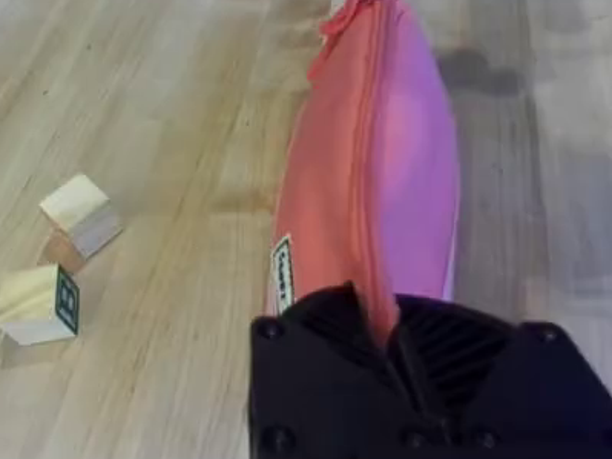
(1) If you measured straight from point (2, 450) to point (534, 340) with a ruler, what would you get in centimetres? Tell me briefly.
Solution: A straight line from point (2, 450) to point (534, 340) would be 23.6cm long.
(2) Measure point (560, 80) to point (144, 452), straight line. Give it in centimetres. Tell me briefly.
Solution: The distance of point (560, 80) from point (144, 452) is about 32.7cm.
(3) I need to know which of point (26, 80) and point (144, 452) is farther from the camera. Tell me briefly.
Solution: For point (26, 80) versus point (144, 452), the deeper object is point (26, 80).
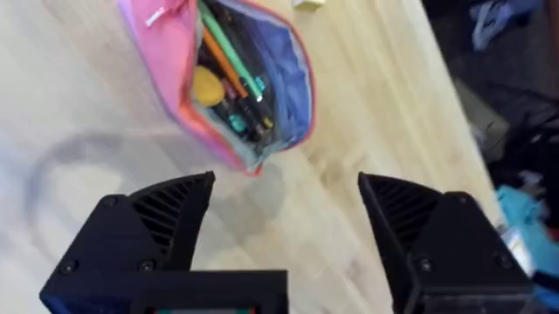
(4) If you measured straight from point (44, 58) to point (168, 71) with a ruler, what would you get in centimetres? Tell me briefly.
Solution: A straight line from point (44, 58) to point (168, 71) would be 11.2cm long.
(5) Measure point (535, 47) to point (60, 128), straight line. Give it in centimetres. Tell me briefly.
Solution: The distance of point (535, 47) from point (60, 128) is about 300.0cm.
(6) I need to know which of point (305, 270) and point (60, 128) is farther from the camera. Tell me briefly.
Solution: For point (305, 270) versus point (60, 128), the deeper object is point (305, 270).
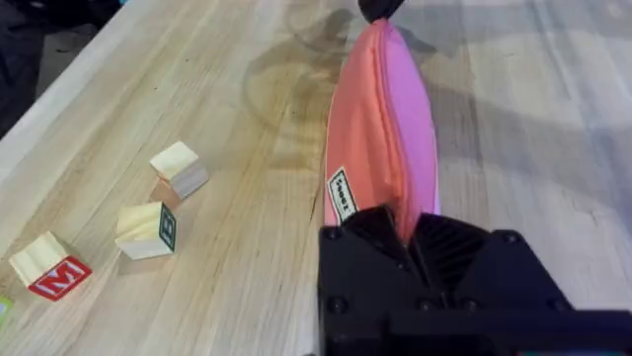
(7) If you measured straight from point (628, 123) to point (303, 195) with a ruler, what would you get in centimetres? Tell me briefly.
Solution: A straight line from point (628, 123) to point (303, 195) would be 29.9cm long.
(8) Measure point (557, 260) to point (549, 150), straight line. Give it in centimetres. Tell me briefly.
Solution: The distance of point (557, 260) from point (549, 150) is about 10.5cm.
(9) I need to know which of point (557, 260) and point (628, 123) is farther from the camera. Tell me briefly.
Solution: For point (557, 260) versus point (628, 123), the deeper object is point (628, 123).
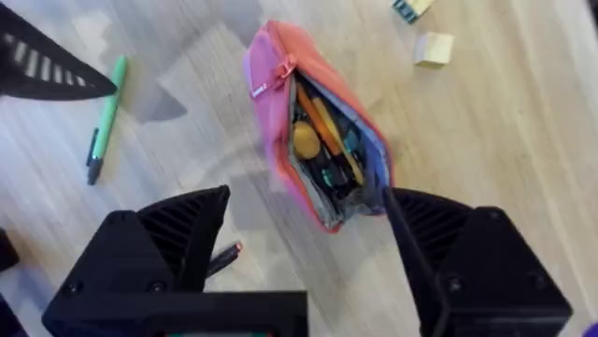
(10) If you measured straight from point (346, 47) to point (436, 193) with a ruler, what would you get in centimetres? Tell me briefly.
Solution: A straight line from point (346, 47) to point (436, 193) would be 20.7cm long.
(11) Measure point (7, 151) to point (547, 37), straight line. Give it in centimetres. Tell me briefly.
Solution: The distance of point (7, 151) from point (547, 37) is about 63.1cm.
(12) I need to know which of point (7, 151) and point (103, 89) is farther from the camera. Tell me briefly.
Solution: For point (7, 151) versus point (103, 89), the deeper object is point (7, 151).
